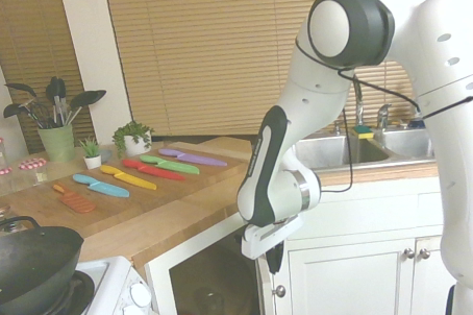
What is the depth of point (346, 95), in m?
0.708
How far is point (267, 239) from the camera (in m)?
0.971
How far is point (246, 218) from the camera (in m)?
0.824
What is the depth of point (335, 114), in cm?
72.3
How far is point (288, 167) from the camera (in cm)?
86.2
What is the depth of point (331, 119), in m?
0.727
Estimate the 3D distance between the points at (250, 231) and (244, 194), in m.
0.144
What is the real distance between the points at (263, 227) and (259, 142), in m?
0.175
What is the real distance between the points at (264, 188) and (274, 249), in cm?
29.1
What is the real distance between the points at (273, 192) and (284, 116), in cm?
15.3
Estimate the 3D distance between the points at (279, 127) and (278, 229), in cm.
35.1
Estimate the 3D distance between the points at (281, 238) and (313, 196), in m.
0.205
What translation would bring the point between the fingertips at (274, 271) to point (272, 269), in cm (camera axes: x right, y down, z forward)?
-0.5, -0.8, -1.3
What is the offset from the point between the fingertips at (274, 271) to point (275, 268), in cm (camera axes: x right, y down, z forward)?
0.2, -1.2, -2.2
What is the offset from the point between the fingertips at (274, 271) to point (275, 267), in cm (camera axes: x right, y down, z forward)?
0.2, -1.5, -2.4
